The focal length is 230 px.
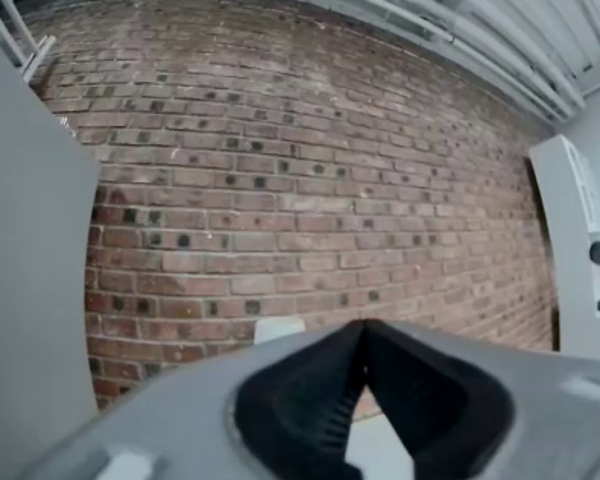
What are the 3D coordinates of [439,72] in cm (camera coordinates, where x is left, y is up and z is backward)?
(-77.7, 97.8, -94.3)

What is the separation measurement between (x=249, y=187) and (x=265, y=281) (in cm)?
27.3

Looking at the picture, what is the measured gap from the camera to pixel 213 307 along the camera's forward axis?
61.6cm

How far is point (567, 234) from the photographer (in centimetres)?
77.8

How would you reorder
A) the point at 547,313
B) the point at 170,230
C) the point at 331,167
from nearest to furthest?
the point at 170,230 → the point at 331,167 → the point at 547,313

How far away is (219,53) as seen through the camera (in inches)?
27.37

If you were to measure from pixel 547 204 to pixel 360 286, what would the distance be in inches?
53.81

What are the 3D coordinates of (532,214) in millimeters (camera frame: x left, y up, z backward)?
(-1422, 106, -962)

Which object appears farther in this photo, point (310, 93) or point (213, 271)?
point (310, 93)

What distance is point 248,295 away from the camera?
637mm

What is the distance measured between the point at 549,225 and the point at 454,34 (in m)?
1.352

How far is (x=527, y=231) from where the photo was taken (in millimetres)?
928

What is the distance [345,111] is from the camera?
76.9cm

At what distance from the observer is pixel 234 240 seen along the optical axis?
25.48 inches

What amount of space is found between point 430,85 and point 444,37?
36.8 cm

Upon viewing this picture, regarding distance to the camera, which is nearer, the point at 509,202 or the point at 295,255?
the point at 295,255

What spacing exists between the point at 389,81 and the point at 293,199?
748 mm

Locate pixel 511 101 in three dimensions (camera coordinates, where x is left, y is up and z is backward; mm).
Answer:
(-1653, 1094, -1117)

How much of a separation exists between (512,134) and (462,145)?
69.8 centimetres

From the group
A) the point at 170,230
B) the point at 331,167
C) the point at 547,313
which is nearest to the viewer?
the point at 170,230

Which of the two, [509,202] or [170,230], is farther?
[509,202]

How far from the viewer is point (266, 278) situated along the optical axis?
0.651 metres

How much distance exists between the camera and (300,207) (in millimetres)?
693
